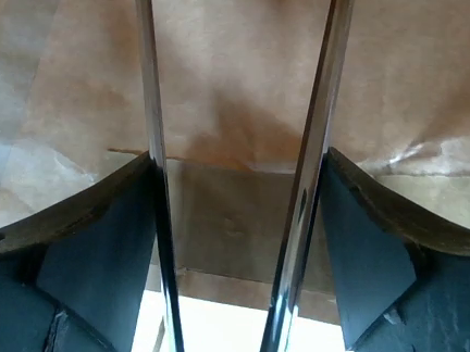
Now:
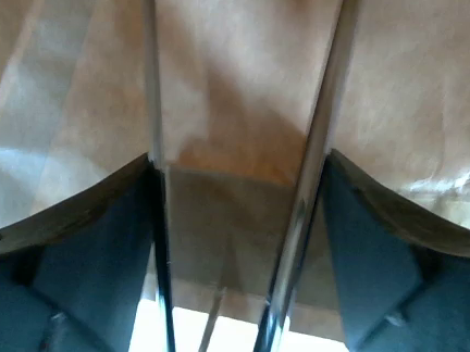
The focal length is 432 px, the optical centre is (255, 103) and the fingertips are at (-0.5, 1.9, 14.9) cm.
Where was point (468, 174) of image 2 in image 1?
[401, 153]
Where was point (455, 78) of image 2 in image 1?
[396, 68]
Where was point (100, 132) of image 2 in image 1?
[65, 122]
